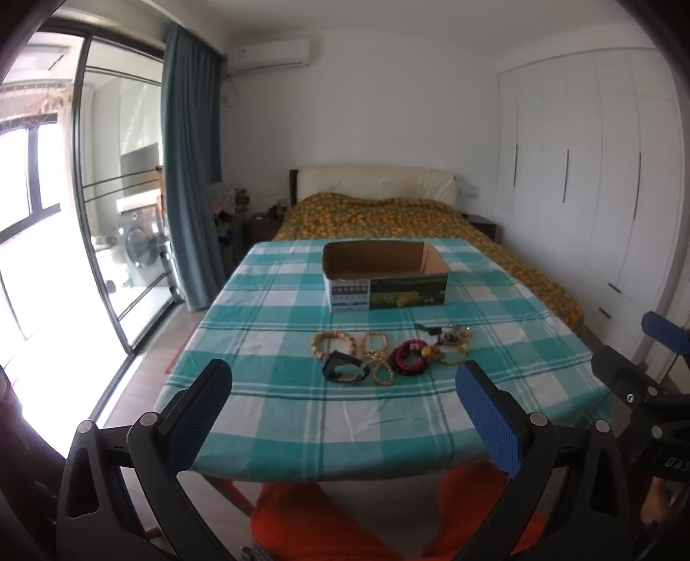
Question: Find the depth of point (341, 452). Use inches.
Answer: Point (341, 452) sits 11.5 in from the camera.

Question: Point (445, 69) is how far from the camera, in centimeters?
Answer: The camera is separated from point (445, 69) by 204.0 cm.

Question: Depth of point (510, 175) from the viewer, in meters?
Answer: In camera coordinates, point (510, 175) has a depth of 2.341 m.

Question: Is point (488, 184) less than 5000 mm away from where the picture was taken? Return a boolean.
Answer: true

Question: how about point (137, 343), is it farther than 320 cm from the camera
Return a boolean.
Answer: false

